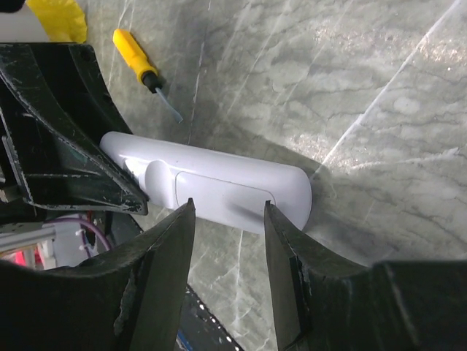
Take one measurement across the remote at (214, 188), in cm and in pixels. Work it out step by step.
Physical size: about 11.3 cm
Endpoints: (128, 171), (311, 207)
Size in pixels = sqrt((311 - 128)^2 + (207 - 171)^2) = 187 px
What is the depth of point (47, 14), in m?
0.371
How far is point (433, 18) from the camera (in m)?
0.112
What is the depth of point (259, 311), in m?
0.207
